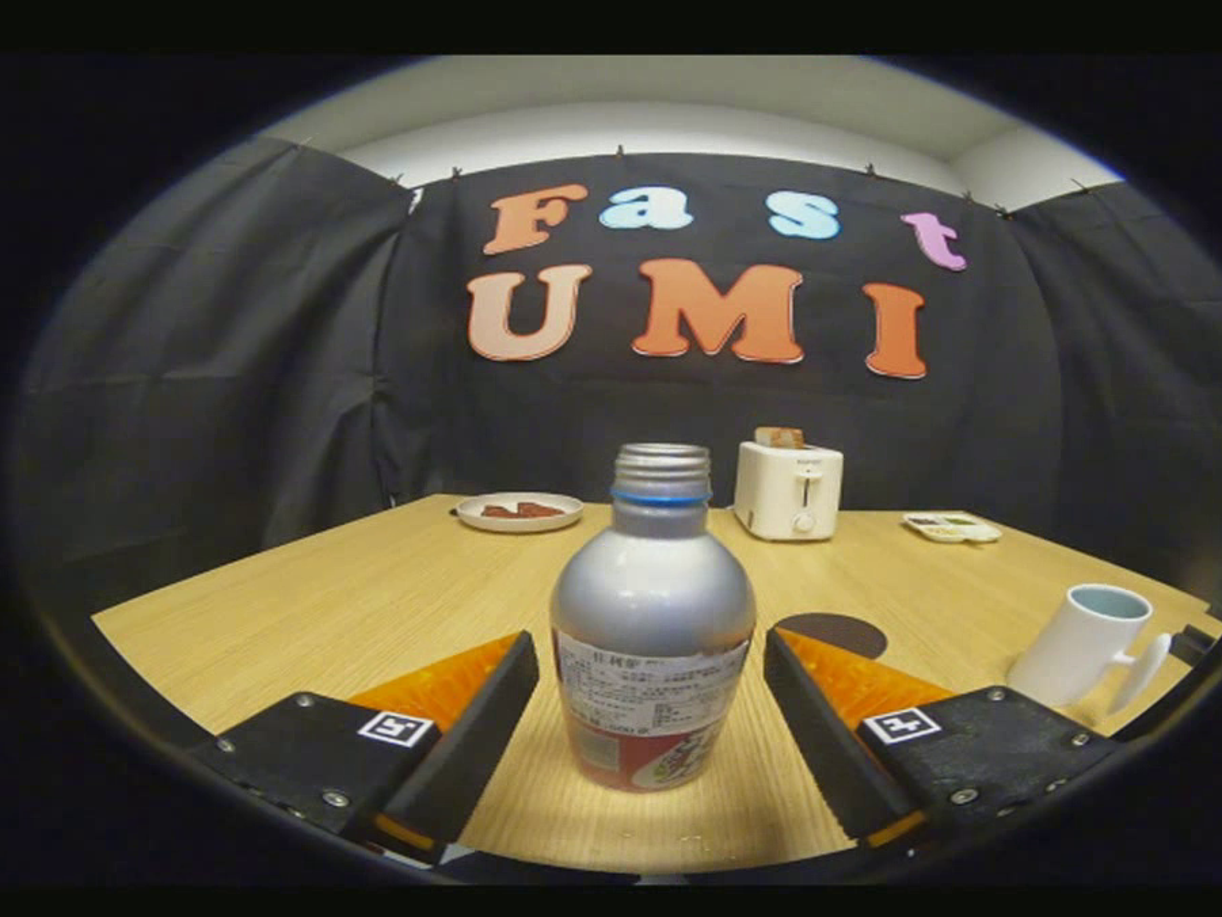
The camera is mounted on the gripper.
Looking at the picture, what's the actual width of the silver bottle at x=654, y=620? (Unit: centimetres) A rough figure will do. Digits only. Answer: 6
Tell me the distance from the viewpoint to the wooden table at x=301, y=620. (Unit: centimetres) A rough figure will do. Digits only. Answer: 27
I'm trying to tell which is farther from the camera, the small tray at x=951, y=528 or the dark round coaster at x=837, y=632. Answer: small tray
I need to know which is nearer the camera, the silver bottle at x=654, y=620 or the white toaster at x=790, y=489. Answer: silver bottle
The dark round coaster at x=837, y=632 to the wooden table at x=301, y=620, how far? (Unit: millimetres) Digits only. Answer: 423
